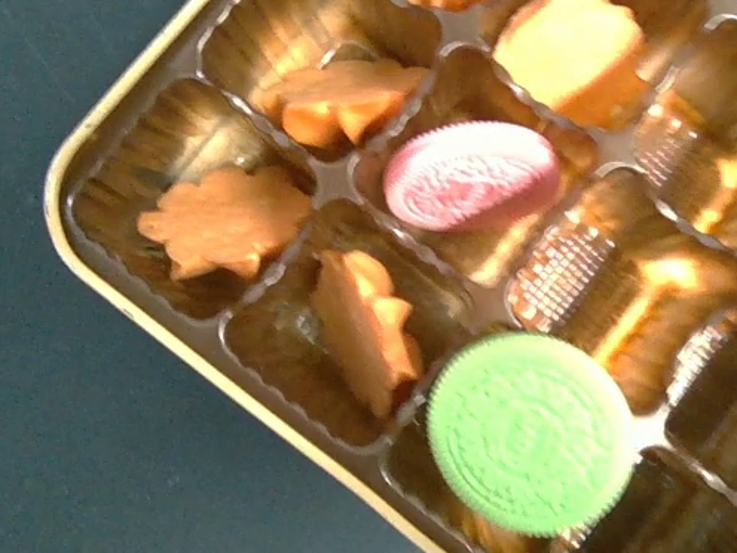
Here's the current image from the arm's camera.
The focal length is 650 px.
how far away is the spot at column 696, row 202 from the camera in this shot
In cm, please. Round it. 17 cm
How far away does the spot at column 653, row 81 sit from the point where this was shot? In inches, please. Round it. 6 in
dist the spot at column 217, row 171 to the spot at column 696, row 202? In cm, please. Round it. 13 cm
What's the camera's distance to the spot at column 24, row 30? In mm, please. 207 mm
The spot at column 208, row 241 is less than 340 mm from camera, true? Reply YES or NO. YES
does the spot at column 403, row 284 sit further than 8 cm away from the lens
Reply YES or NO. YES
